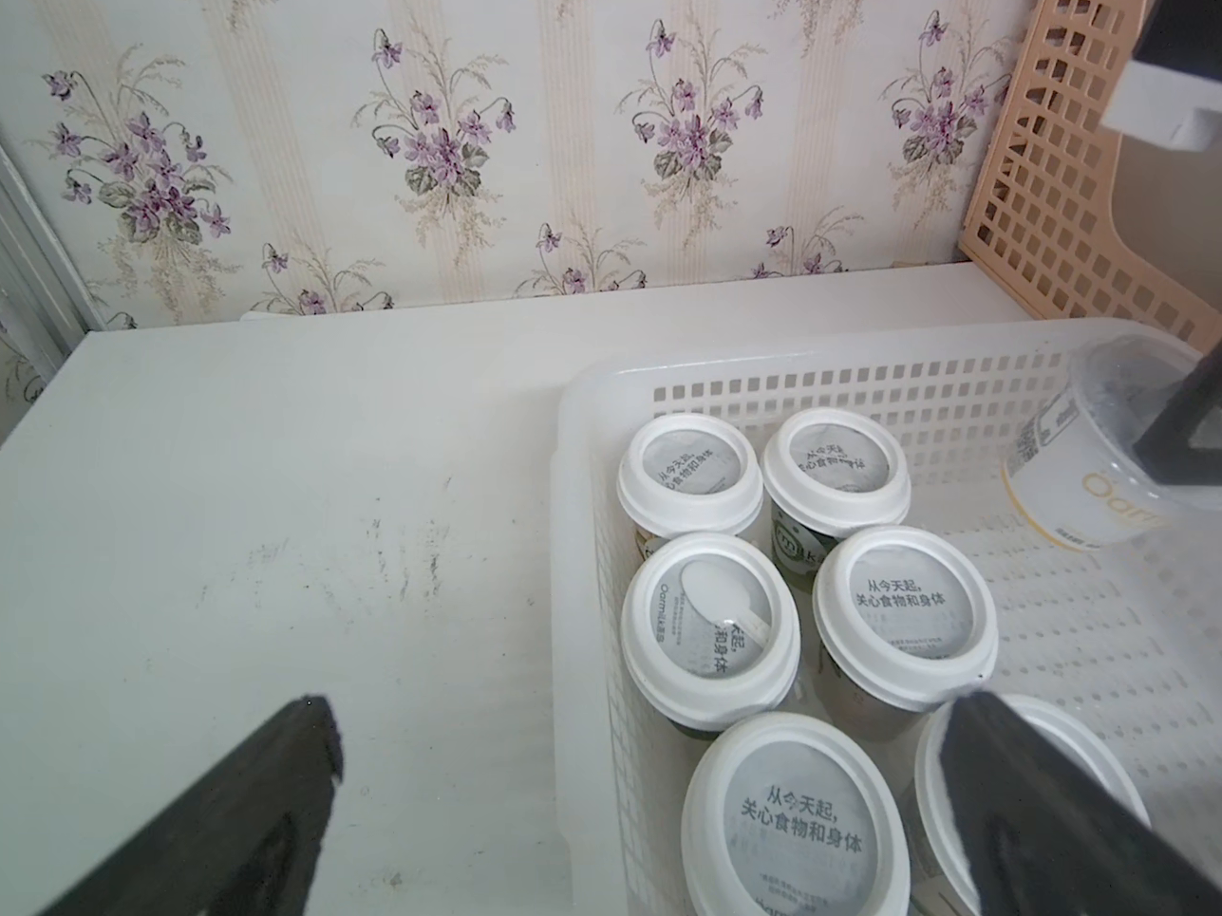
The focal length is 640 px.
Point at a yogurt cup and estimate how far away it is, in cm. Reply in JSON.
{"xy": [792, 828], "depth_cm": 20.5}
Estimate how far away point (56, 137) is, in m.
0.47
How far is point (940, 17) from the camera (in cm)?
53.2
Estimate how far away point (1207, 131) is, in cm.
19.5
